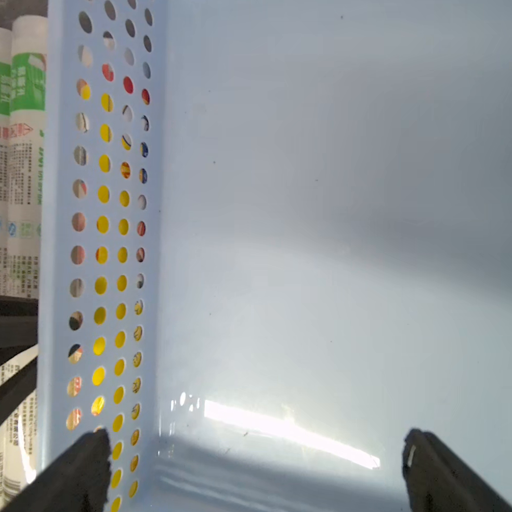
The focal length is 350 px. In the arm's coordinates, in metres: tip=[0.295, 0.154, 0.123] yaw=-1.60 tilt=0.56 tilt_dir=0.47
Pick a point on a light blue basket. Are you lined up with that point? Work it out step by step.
Light blue basket: pixel (415, 256)
Spot straight below the gripper: (308, 359)
Offset right in the picture: about 0.055 m
Offset up in the picture: about 0.055 m
Picture right, in the arm's axes = (cos(yaw), sin(yaw)) = (cos(-1.60), sin(-1.60)) = (-0.029, -1.000)
Picture up, in the arm's axes = (-sin(yaw), cos(yaw)) = (1.000, -0.029)
Move = offset right * picture right + offset up * picture up = 0.055 * (-0.029, -1.000) + 0.055 * (1.000, -0.029) = (0.053, -0.057) m
Goal = tip + move = (0.295, 0.154) + (0.053, -0.057) = (0.348, 0.097) m
Distance to move = sqrt(0.053^2 + (-0.057)^2) = 0.078 m
Lined up (within 0.02 m)? 0.078 >= 0.02, so no
